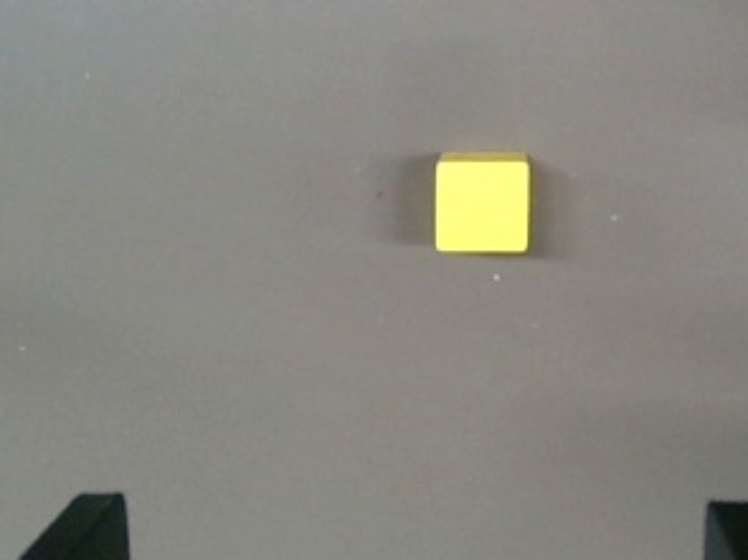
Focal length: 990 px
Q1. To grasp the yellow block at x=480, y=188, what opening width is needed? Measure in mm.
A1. 49 mm

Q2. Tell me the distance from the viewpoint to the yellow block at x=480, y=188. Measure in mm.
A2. 531 mm

